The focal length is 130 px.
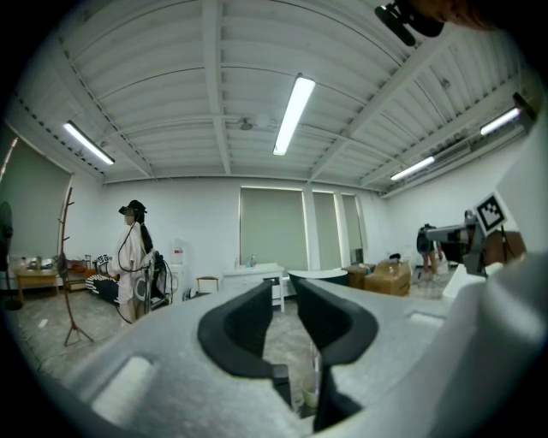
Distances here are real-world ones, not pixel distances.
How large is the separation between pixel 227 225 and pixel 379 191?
4.499m

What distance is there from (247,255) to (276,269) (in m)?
0.722

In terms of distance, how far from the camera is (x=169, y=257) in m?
1.861

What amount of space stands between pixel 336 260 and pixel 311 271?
88.1 centimetres

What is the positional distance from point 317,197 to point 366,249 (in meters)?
2.032

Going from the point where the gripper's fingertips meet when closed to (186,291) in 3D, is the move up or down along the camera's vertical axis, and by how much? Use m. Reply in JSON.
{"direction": "down", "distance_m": 1.294}

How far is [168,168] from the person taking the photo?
7.200ft

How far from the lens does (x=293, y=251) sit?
9.136ft

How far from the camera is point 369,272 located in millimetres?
2168

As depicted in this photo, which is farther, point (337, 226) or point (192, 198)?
point (337, 226)

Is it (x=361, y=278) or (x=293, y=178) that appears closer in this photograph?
(x=361, y=278)

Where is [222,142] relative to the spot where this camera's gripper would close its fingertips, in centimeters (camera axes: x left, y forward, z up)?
(85.5, 154.5, 114.7)

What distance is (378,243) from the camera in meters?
3.282

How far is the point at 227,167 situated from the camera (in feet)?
7.475

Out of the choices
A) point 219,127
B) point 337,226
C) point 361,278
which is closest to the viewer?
point 219,127

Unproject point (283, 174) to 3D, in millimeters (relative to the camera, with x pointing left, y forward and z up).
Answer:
(-87, 2790, 949)

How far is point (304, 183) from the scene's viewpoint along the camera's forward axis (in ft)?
10.578

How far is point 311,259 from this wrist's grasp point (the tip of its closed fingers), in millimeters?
2895

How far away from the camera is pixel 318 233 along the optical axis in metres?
3.037

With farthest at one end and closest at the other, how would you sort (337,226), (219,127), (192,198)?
(337,226), (192,198), (219,127)

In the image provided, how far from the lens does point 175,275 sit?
175.0 cm

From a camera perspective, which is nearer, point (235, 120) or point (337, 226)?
point (235, 120)

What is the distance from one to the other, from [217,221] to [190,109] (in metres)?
1.964

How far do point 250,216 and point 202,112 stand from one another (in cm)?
202.3

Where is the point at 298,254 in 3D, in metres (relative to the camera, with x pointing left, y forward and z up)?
(-0.412, 2.803, -0.846)

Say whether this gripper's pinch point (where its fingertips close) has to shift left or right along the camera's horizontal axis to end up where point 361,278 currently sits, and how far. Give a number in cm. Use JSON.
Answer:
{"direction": "right", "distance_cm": 158.4}

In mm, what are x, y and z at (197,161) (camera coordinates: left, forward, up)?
(1664, 2233, 1121)
